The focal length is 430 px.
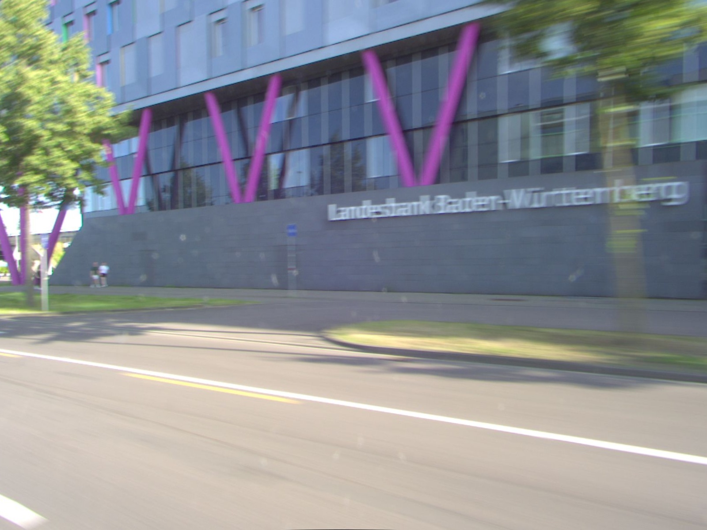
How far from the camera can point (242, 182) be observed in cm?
2773

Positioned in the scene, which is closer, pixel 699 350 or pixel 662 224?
pixel 699 350

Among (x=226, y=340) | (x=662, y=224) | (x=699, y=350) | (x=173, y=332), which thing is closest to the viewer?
(x=699, y=350)

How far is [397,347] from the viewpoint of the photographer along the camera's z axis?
26.4ft

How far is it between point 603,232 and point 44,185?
2133 centimetres

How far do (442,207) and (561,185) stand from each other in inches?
194

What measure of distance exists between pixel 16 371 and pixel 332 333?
227 inches

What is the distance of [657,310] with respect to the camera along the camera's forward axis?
1345cm

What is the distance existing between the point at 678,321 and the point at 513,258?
25.1 ft

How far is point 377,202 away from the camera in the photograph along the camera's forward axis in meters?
21.7

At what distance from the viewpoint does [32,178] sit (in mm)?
15395

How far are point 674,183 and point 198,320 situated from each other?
17337 mm

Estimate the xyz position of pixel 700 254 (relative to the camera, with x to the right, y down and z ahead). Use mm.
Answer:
(12537, -352, 16111)

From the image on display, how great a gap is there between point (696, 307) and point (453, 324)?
8.68 metres

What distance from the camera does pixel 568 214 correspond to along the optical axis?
17985 millimetres

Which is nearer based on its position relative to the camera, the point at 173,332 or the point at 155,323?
the point at 173,332

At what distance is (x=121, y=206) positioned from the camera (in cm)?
3072

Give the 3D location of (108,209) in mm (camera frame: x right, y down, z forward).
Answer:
(-20261, -4412, 35290)

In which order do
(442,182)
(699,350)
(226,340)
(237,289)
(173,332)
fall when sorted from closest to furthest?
(699,350), (226,340), (173,332), (442,182), (237,289)

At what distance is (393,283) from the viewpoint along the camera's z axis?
21327 mm

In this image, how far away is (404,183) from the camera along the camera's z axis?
69.6 feet

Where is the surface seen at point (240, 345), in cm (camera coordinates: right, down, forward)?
(-233, 159, 880)

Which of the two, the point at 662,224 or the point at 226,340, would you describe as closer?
the point at 226,340
